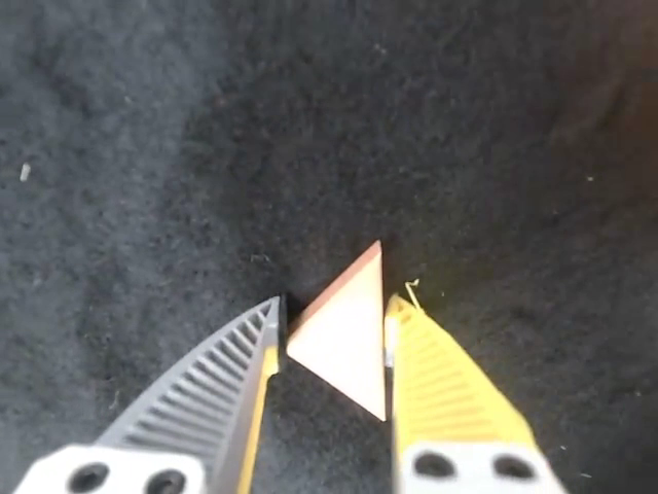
what depth is pixel (206, 344) at
(Unit: meters)
Answer:
About 0.101 metres
Of pixel (315, 295) and pixel (630, 457), which has the smaller depth?
Answer:
Pixel (315, 295)
Which has the larger depth value, pixel (178, 312) or pixel (189, 116)?
Answer:
Pixel (178, 312)
Estimate the distance from the camera to pixel (570, 338). (Unit: meters)
Answer:
About 0.114 metres
Give the depth of pixel (195, 172) relative to the camera. (Unit: meters)
Answer:
About 0.094 metres
Report the point-to-point distance between pixel (206, 344) and pixel (570, 338). (Unit: meters)
Answer:
About 0.086 metres
